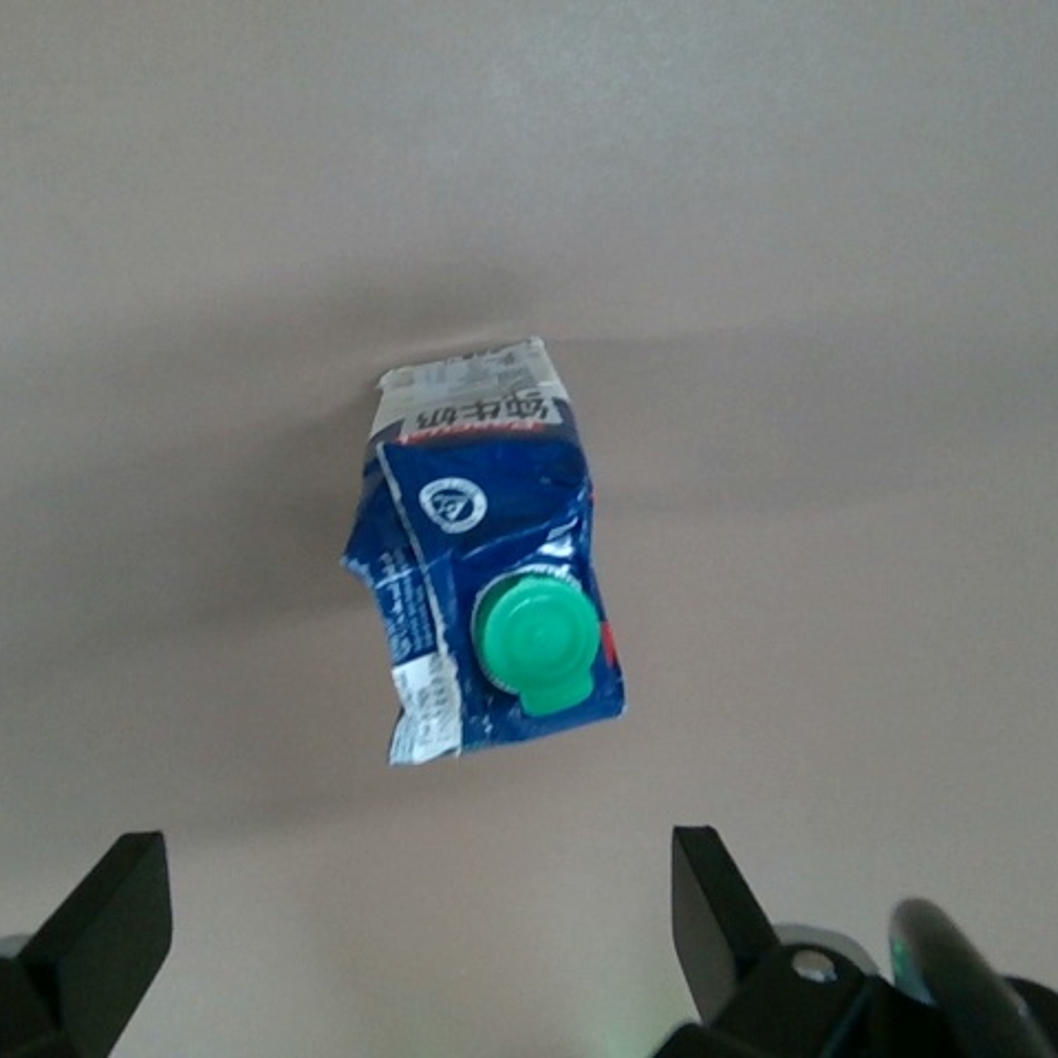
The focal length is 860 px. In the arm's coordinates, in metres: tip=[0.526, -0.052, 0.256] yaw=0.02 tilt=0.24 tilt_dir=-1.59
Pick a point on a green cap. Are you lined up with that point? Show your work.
Green cap: pixel (532, 627)
Spot straight below the gripper: (433, 687)
Error right in the picture ≈ 0.025 m
Error up in the picture ≈ 0.015 m
Picture right, in the arm's axes = (cos(yaw), sin(yaw)) = (cos(0.02), sin(0.02)) = (1.000, 0.020)
Picture up, in the arm's axes = (-sin(yaw), cos(yaw)) = (-0.020, 1.000)
Move = error right × picture right + error up × picture up = 0.025 × (1.000, 0.020) + 0.015 × (-0.020, 1.000) = (0.025, 0.015) m
Goal = tip + move = (0.526, -0.052) + (0.025, 0.015) = (0.551, -0.037) m
Length of the move = √(0.025² + 0.015²) = 0.029 m
Lined up (within 0.02 m)? 0.029 ≥ 0.02, so no
